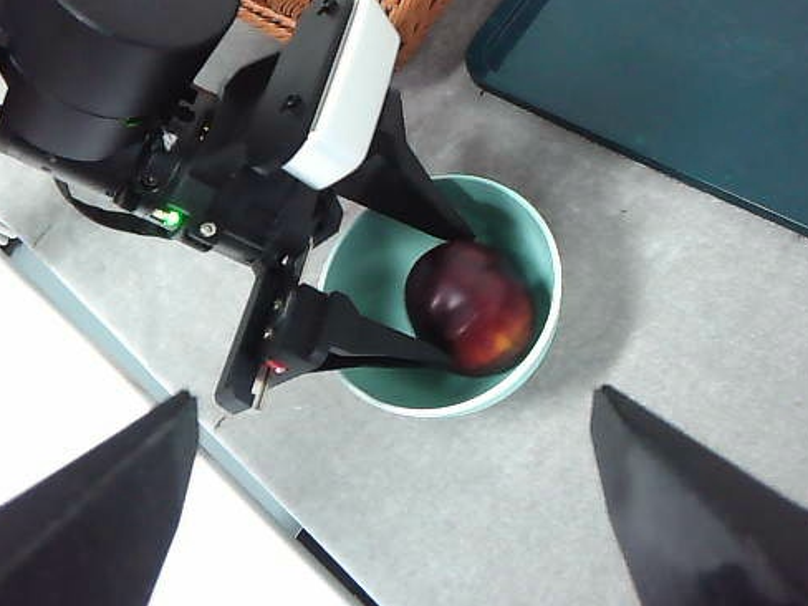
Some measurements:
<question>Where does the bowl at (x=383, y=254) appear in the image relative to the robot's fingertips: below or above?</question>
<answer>In the image, the bowl at (x=383, y=254) is above the robot's fingertips.</answer>
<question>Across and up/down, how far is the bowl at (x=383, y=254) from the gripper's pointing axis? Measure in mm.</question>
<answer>Move the gripper 6 mm left and 80 mm down.</answer>
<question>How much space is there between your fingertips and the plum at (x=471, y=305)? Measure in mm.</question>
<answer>My estimate: 205 mm.</answer>
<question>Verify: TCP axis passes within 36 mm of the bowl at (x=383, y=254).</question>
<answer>no</answer>
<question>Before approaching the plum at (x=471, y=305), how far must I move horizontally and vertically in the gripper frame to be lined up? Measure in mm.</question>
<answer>In the gripper's frame, pointing the fingers straight at the plum at (x=471, y=305) calls for a shift of 33 mm right and 75 mm down.</answer>
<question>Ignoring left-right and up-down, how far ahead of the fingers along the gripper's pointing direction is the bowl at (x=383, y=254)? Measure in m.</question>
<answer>Roughly 0.256 m ahead of the tips.</answer>
